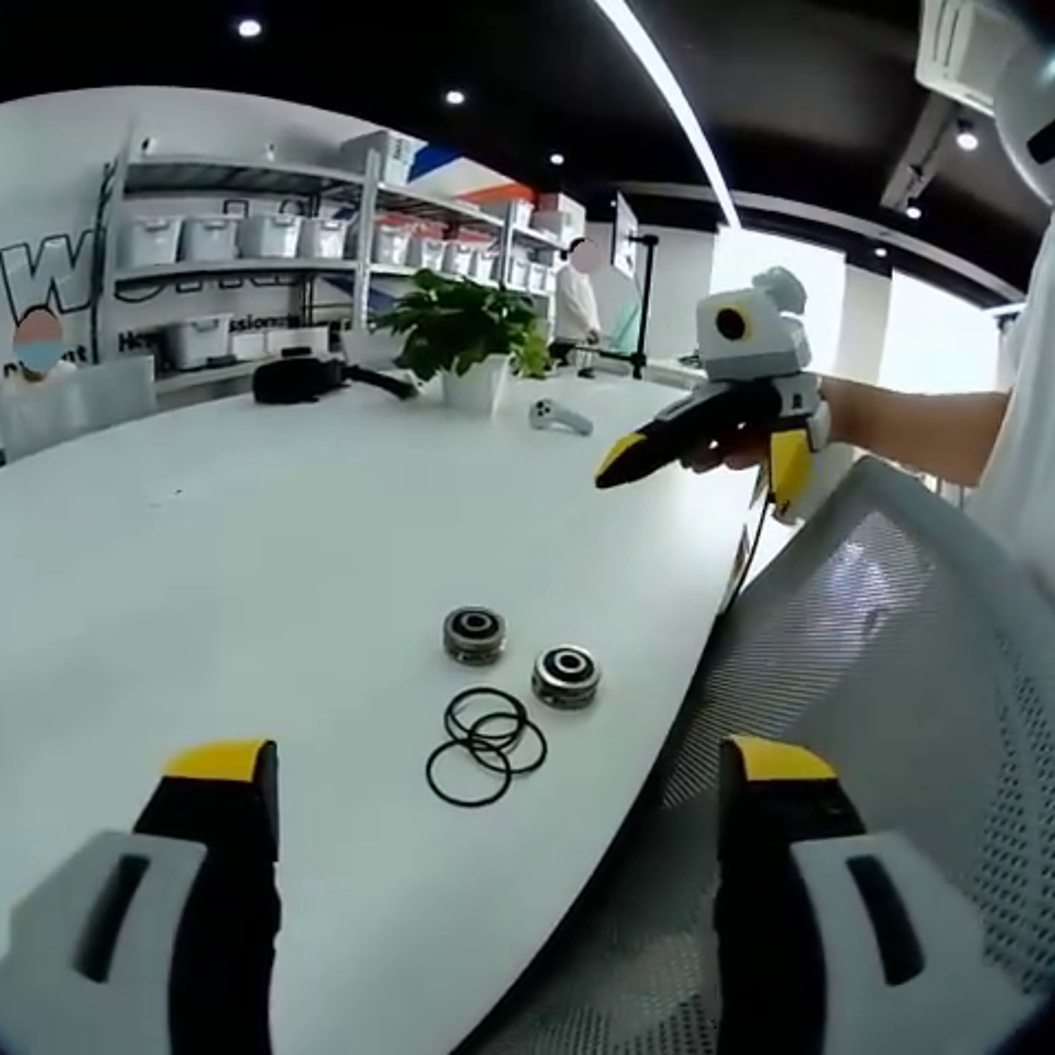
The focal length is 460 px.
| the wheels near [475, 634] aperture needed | 1.6 inches. |
